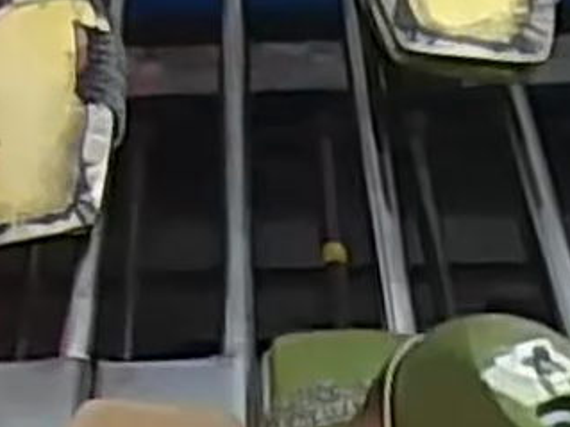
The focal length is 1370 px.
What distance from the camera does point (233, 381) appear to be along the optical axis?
506 millimetres

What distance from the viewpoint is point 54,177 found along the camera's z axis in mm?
556

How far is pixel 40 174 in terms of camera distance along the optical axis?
0.556m

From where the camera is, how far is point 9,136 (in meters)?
0.560

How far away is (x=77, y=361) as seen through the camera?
0.514 metres

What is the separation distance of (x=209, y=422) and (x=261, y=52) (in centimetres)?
62.2

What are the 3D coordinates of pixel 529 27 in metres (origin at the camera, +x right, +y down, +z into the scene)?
(0.098, -0.075, 0.570)

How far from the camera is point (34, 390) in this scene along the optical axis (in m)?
0.500

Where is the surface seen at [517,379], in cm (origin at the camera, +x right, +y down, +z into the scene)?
(5.1, 3.7, 31.1)

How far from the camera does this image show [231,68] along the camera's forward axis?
0.672 m

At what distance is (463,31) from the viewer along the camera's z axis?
56.9 centimetres

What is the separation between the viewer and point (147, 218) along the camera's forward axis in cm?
91.7

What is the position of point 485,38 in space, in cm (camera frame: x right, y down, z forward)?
(7.9, -7.0, 56.6)

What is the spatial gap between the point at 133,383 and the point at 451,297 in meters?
0.381
